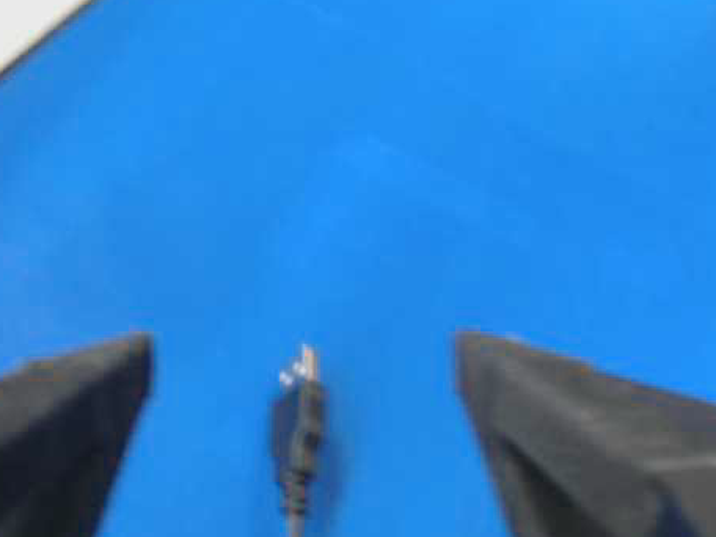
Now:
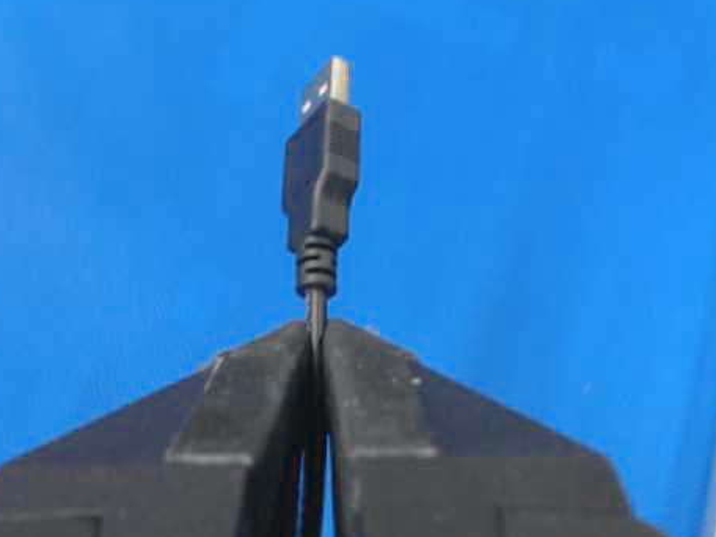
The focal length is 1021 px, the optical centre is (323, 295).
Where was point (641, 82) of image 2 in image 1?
[647, 275]
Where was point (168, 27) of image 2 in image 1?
[227, 196]
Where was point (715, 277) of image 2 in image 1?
out of view
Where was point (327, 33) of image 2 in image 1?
[367, 212]
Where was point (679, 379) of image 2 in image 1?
out of view
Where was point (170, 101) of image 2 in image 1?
[225, 259]
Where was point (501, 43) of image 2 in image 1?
[522, 232]
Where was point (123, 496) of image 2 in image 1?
on the gripper
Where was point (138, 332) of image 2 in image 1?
[184, 461]
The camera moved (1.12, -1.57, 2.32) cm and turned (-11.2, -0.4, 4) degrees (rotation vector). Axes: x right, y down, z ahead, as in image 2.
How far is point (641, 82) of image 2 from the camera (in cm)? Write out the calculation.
Same point in image 1: (647, 275)
Lens distortion: small
Without the rotation = (647, 275) rotated by (11.2, 0.4, -4) degrees = (654, 48)
Disparity in y = 48 - 82 = -34 px
Pixels from centre = 48 - 295 = -247 px
Depth = (focal length * move down - pixels from centre * move ahead) / disparity = (1021 * (-1.57) - (-247) * 2.32) / (-34) = (-1602.97 - (-573.04)) / (-34) = -1029.93 / (-34) = 30.3 cm
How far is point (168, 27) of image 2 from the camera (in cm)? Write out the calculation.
Same point in image 1: (227, 196)
Lens distortion: small
Without the rotation = (227, 196) rotated by (11.2, 0.4, -4) degrees = (217, -5)
Disparity in x = 217 - 168 = 49 px
Pixels from centre = 217 - 323 = -106 px
Depth = (focal length * move right - pixels from centre * move ahead) / disparity = (1021 * 1.12 - (-106) * 2.32) / 49 = (1143.52 - (-245.92)) / 49 = 1389.44 / 49 = 28.4 cm
